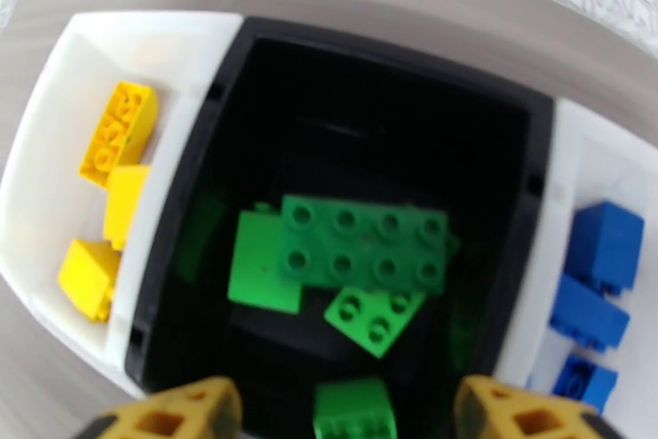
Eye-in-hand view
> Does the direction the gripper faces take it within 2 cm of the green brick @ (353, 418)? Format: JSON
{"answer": false}
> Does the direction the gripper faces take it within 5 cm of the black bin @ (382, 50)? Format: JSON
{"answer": false}
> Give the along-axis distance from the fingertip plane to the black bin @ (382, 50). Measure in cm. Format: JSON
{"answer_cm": 7.1}
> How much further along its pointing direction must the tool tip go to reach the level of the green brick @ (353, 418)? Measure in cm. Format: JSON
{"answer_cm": 2.1}
